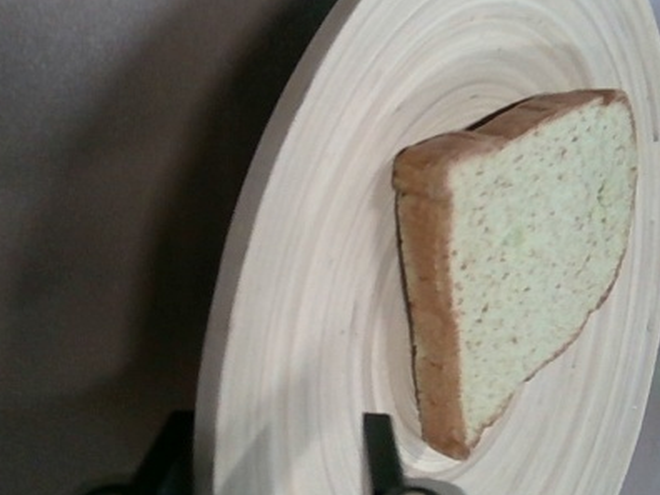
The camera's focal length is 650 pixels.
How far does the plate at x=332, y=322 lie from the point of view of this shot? About 19.0 centimeters
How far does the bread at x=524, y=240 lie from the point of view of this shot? About 24.2 centimeters
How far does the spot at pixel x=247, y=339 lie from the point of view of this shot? About 13.8 centimeters
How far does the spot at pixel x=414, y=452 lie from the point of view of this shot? About 24.9 centimeters
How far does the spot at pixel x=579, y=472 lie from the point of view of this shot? About 32.9 centimeters
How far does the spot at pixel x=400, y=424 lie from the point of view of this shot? About 23.8 centimeters
